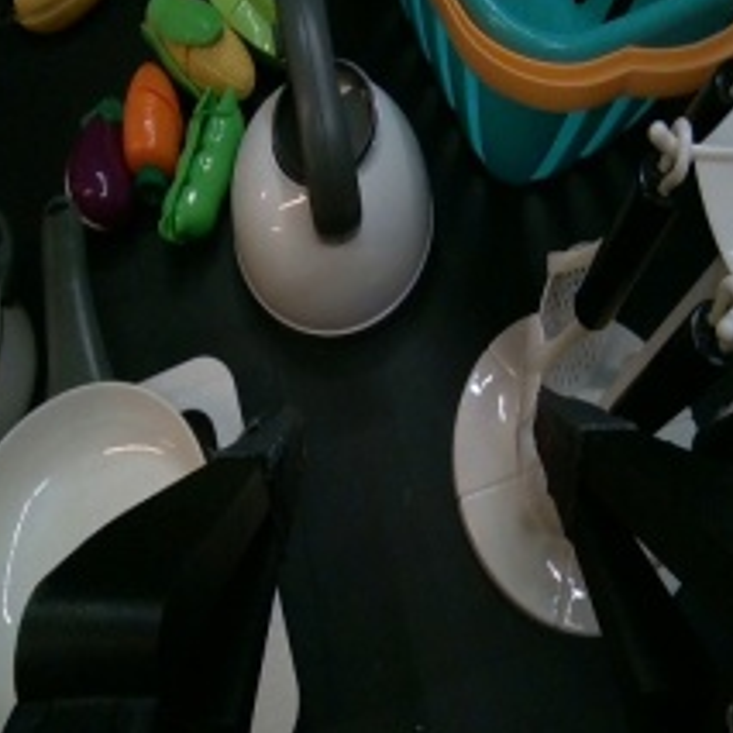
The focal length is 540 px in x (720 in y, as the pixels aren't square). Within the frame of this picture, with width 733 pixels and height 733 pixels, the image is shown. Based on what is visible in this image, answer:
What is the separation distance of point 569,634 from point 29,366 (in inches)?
12.37

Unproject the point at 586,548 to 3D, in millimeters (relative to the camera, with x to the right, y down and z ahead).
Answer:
(49, 30, 118)

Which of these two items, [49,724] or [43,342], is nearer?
[49,724]

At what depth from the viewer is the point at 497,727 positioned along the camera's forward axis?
10.24 inches

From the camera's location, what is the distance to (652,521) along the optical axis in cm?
9.0

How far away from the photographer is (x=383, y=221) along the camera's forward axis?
28.4cm

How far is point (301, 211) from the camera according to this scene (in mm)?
278

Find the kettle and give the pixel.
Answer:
(325, 211)

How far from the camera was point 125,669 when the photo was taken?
7.1 cm

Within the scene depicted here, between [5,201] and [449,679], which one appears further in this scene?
[5,201]

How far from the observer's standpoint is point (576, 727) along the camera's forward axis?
25.7 cm

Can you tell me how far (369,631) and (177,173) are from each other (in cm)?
23.6

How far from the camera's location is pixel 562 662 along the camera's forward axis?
26.7 cm

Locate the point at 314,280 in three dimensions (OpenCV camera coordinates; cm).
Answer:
(-2.7, -3.4, 29.1)

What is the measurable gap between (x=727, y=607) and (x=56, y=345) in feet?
1.07

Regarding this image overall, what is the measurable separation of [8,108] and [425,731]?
1.353 feet

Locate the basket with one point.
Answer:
(600, 25)

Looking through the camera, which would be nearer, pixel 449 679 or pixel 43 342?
pixel 449 679

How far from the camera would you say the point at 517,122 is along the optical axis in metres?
0.28
